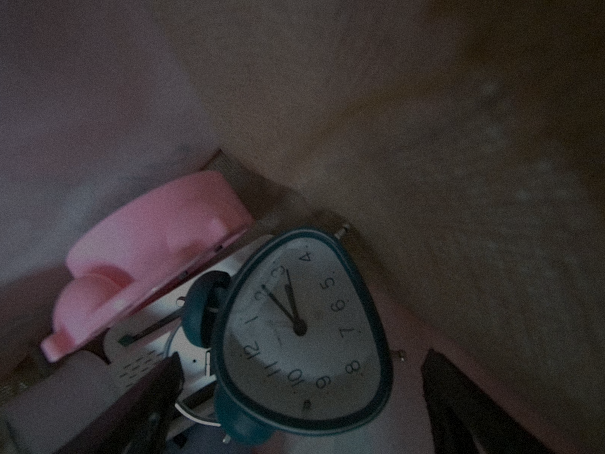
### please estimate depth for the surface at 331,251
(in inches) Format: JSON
{"answer_in": 4.6}

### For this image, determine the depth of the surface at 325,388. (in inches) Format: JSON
{"answer_in": 4.4}

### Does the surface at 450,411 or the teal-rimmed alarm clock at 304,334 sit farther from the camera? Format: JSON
{"answer": "teal-rimmed alarm clock at 304,334"}

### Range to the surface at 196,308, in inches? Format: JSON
{"answer_in": 4.5}

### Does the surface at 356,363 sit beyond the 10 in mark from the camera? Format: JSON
{"answer": false}

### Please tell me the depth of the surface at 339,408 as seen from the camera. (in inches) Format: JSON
{"answer_in": 4.2}

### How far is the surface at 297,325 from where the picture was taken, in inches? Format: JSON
{"answer_in": 4.6}

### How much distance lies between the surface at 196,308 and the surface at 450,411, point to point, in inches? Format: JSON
{"answer_in": 4.0}

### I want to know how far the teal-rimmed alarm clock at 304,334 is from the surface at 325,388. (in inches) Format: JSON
{"answer_in": 0.9}

